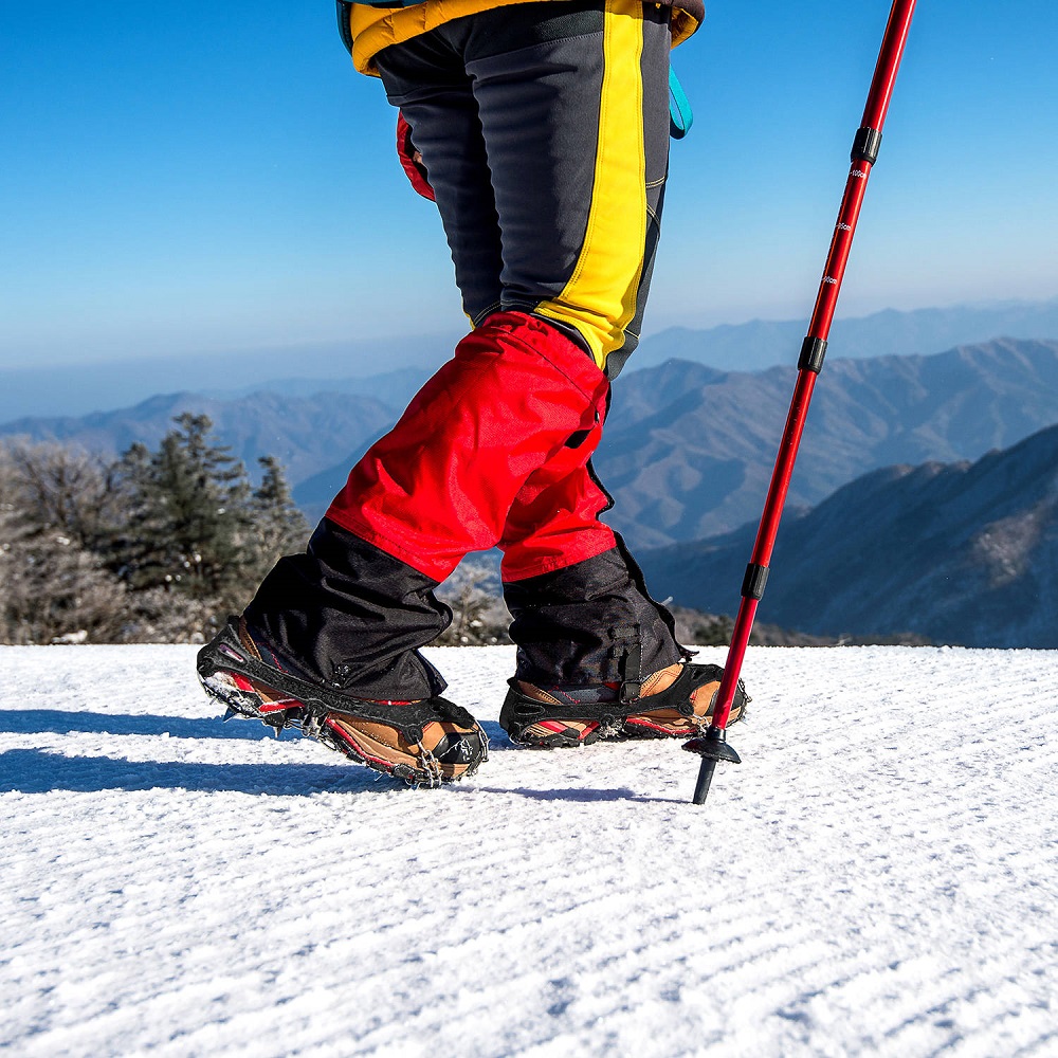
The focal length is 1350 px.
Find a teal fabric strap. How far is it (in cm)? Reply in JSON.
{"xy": [678, 108], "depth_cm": 139.3}
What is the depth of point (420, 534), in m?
1.222
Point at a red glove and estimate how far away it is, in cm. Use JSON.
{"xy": [412, 159], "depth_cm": 152.7}
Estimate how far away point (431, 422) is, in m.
1.208
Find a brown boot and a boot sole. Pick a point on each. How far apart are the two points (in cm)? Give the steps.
Brown boot: pixel (342, 715), depth ≈ 124.9 cm
Boot sole: pixel (322, 731), depth ≈ 124.7 cm
Gap across the image ≈ 2.3 cm
Depth gap = 124.9 - 124.7 = 0.2 cm
Distance = √(gap across the image² + depth gap²) = √(2.3² + 0.2²) = 2.3 cm
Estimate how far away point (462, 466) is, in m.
1.208
